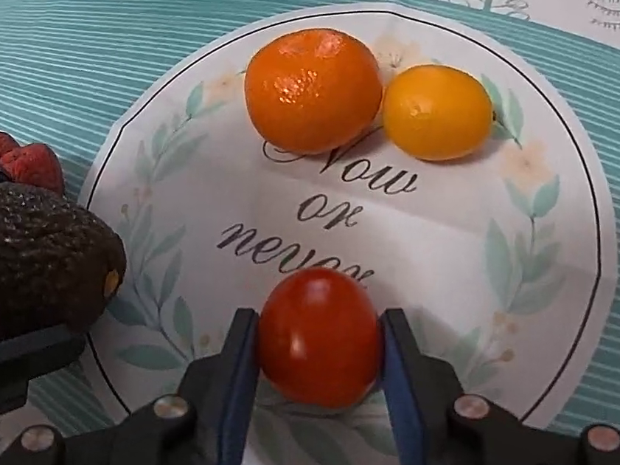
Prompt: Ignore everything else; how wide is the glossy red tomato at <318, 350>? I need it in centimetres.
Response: That'd be about 3.1 centimetres.

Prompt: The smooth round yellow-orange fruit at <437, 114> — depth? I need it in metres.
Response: 0.133 metres, roughly.

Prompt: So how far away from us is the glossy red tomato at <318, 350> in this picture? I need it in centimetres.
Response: The camera is 10.4 centimetres from the glossy red tomato at <318, 350>.

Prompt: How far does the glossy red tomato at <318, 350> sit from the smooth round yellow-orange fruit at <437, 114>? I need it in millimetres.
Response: About 78 millimetres, straight-line.

